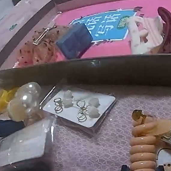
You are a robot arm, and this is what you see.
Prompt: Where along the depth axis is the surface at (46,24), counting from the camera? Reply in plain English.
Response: The surface at (46,24) sits about 38.0 centimetres away.

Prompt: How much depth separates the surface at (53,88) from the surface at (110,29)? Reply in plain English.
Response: The surface at (110,29) is 5.5 centimetres farther back.

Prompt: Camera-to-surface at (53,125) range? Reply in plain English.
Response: About 16.7 centimetres from the camera.

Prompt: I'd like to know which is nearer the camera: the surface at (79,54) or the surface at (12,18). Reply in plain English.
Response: It looks like the surface at (79,54) is nearer.

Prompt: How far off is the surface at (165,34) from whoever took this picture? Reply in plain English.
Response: Looks like 15.7 centimetres.

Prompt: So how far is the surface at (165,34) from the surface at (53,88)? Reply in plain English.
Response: I get 12.4 centimetres.

